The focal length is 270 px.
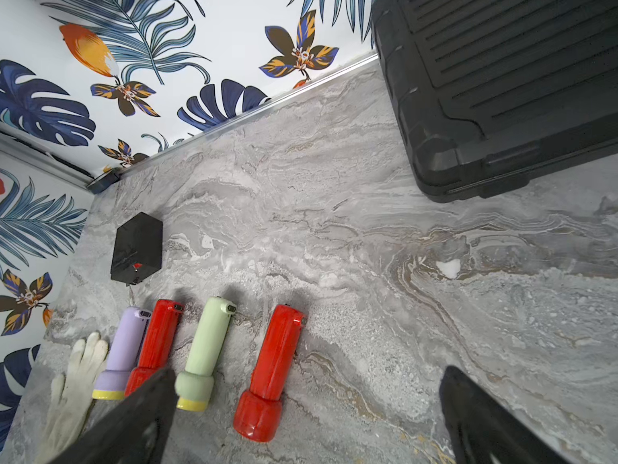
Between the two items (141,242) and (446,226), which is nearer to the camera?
(446,226)

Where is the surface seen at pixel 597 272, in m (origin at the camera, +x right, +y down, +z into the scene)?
(0.231, 0.030, 0.215)

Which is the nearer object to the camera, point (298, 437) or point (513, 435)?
point (513, 435)

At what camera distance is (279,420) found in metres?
0.28

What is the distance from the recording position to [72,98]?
21.82 inches

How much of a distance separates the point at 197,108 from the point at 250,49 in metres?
0.18

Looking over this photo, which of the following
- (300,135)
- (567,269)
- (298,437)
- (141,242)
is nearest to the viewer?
(567,269)

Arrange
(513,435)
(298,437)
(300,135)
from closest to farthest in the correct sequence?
(513,435), (298,437), (300,135)

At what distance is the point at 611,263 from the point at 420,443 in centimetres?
20.5

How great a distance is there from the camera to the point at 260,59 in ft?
1.55

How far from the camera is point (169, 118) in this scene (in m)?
0.60

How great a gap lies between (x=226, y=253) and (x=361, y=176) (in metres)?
0.23

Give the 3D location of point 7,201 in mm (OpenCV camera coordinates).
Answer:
(-701, -67, 630)

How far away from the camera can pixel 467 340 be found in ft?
0.79

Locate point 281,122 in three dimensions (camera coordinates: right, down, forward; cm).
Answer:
(-4.9, -17.9, 47.2)

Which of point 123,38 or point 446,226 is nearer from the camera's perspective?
point 446,226

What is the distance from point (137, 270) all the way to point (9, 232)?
43.5cm

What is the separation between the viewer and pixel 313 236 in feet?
1.17

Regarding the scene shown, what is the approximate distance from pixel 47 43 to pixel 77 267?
1.414ft

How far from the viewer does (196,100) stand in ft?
1.82

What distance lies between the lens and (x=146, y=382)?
0.09 m

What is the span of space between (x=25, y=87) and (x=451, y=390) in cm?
81.4

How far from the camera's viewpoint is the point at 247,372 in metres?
0.33
